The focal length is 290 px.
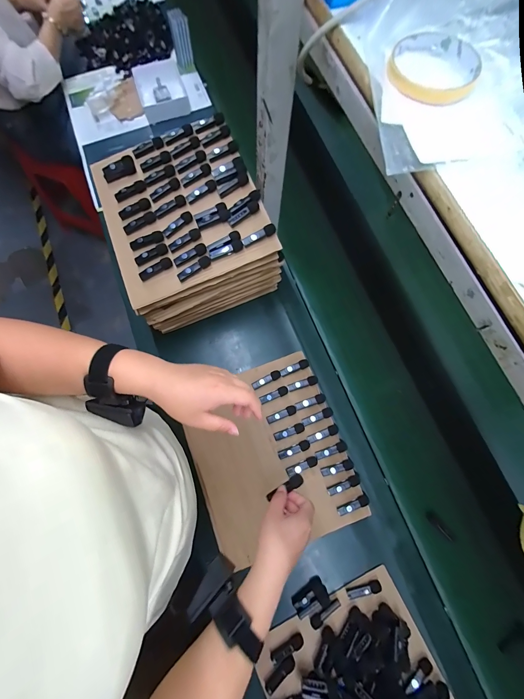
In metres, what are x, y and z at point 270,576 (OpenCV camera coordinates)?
(0.010, 0.280, 0.359)

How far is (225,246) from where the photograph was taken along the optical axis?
1.742 ft

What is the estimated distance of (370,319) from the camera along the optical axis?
0.765 meters

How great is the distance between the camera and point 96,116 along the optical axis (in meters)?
0.839

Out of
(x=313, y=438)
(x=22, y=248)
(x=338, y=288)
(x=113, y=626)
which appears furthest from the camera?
(x=22, y=248)

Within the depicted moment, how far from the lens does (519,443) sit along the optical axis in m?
0.599

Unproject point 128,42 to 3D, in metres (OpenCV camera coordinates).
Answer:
(-0.392, -0.904, 0.857)

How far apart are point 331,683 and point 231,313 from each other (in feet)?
2.373

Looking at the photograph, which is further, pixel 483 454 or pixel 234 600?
pixel 483 454

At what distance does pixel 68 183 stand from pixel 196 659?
1.591 m

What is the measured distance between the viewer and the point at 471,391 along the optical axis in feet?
2.227

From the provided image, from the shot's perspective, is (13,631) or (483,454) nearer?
(13,631)

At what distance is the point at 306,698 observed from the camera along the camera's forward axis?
486mm

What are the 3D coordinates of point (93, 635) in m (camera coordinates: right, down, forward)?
(-0.109, 0.184, 0.188)

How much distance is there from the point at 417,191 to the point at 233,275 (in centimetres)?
35.0

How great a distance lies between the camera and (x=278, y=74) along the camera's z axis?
0.378 m

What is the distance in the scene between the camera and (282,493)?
44.7 cm

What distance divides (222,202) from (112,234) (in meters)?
0.222

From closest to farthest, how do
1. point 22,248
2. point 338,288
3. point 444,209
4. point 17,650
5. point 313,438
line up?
point 17,650 < point 444,209 < point 313,438 < point 338,288 < point 22,248

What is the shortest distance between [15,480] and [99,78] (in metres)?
1.199

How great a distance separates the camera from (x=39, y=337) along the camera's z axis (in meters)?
0.333

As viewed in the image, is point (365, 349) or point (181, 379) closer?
point (181, 379)

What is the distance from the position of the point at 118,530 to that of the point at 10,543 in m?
0.079
